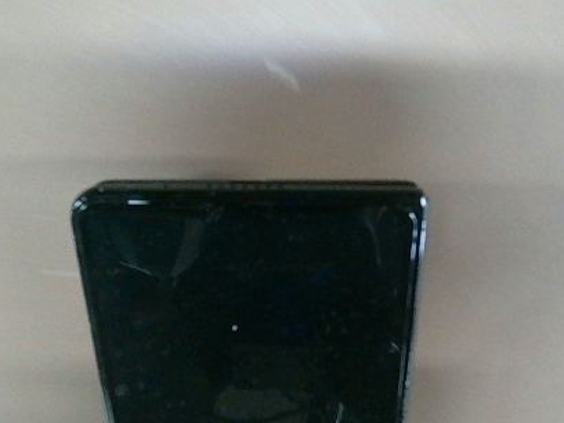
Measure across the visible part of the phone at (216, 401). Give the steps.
Actual span ≈ 7.0 cm
Endpoints: (105, 401), (404, 401)
Span in the image = 404 − 105 = 299 px
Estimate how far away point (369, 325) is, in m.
0.114
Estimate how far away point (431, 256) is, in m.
0.158
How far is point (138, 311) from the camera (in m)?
0.117
